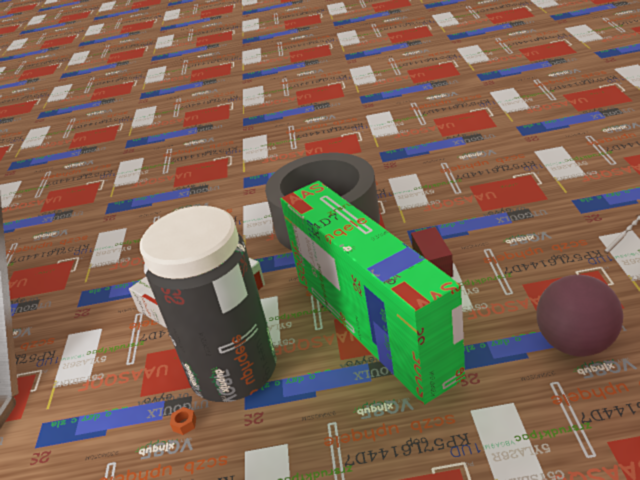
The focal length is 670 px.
### What's the distance from my viewpoint to the box @ (378,290)? (Unit: cm) Just the number.
44.5

### I'd like to know which is nearer the camera: the jar @ (209,302) or the point at (293,163).
jar @ (209,302)

### distance from camera to the ball @ (579,315)? (Unit: cm) Just the number.
44.2

### Tell me which of the block @ (433,249) and the point at (423,279) is more distant from the lens.
block @ (433,249)

### What's the depth to the point at (193,448)? (Unit: cm) Just the number.
46.5

### As seen in the photo, which lies farther from the camera: the point at (129,89) or the point at (176,337)?
point at (129,89)

### depth of the point at (582,336)
(Unit: cm) Just the number.
44.4

### please estimate depth for the point at (243,390)
(Unit: cm) Just the number.
48.2

